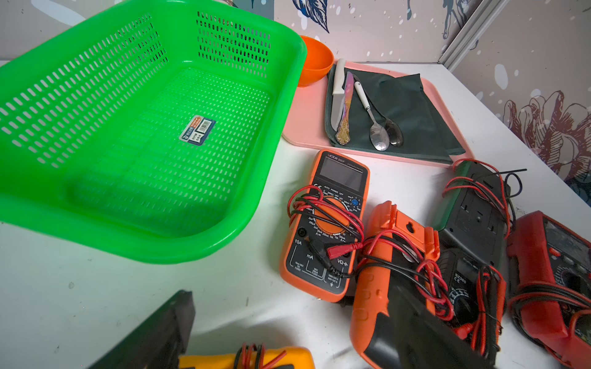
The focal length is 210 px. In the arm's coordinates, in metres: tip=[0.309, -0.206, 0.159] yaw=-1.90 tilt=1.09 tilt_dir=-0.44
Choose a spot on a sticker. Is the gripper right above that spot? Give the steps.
Sticker: pixel (196, 130)
Going straight down, the gripper lands at: (264, 317)
Gap right in the image: about -0.120 m
Gap up in the image: about 0.227 m
Image right, in the arm's axes = (cos(yaw), sin(yaw)) = (cos(-1.90), sin(-1.90)) = (-0.323, -0.946)
Image up, in the arm's axes = (-sin(yaw), cos(yaw)) = (0.946, -0.323)
Move = gap right * image right + gap up * image up = -0.120 * (-0.323, -0.946) + 0.227 * (0.946, -0.323) = (0.254, 0.040) m
Goal = tip + move = (0.309, -0.206) + (0.254, 0.040) = (0.563, -0.166) m
Distance to move = sqrt(0.254^2 + 0.040^2) = 0.257 m
Lined up (within 0.02 m)? 0.257 >= 0.02, so no
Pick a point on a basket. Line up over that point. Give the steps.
Basket: pixel (143, 245)
Going straight down, the gripper lands at: (264, 317)
Gap right in the image: about -0.094 m
Gap up in the image: about 0.034 m
Image right, in the arm's axes = (cos(yaw), sin(yaw)) = (cos(-1.90), sin(-1.90)) = (-0.323, -0.946)
Image up, in the arm's axes = (-sin(yaw), cos(yaw)) = (0.946, -0.323)
Move = gap right * image right + gap up * image up = -0.094 * (-0.323, -0.946) + 0.034 * (0.946, -0.323) = (0.063, 0.078) m
Goal = tip + move = (0.309, -0.206) + (0.063, 0.078) = (0.372, -0.128) m
Distance to move = sqrt(0.063^2 + 0.078^2) = 0.100 m
Lined up before moving (within 0.02 m)? 0.100 >= 0.02, so no
